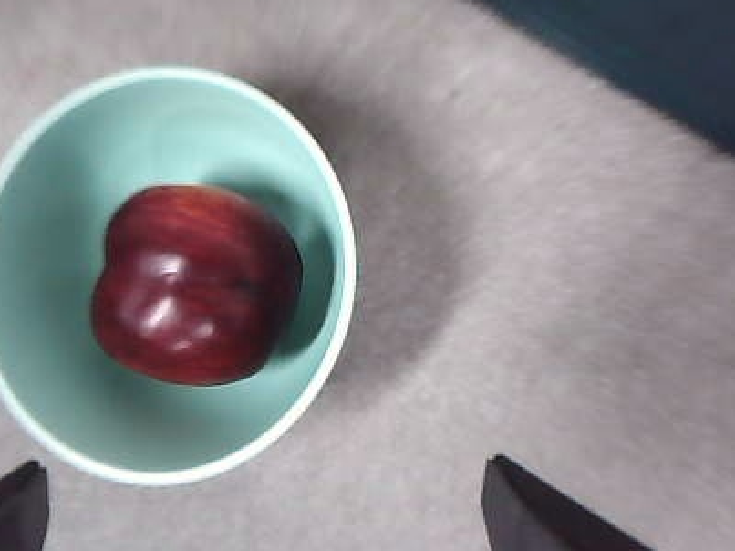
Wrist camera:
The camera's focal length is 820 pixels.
Input: Give me the fingertip distance to the plum @ (194, 281). Measure in cm.
Output: ~11.7 cm
Input: How far would the fingers have to move in a straight line to touch the bowl @ (39, 374), in cm?
Output: ~16.1 cm
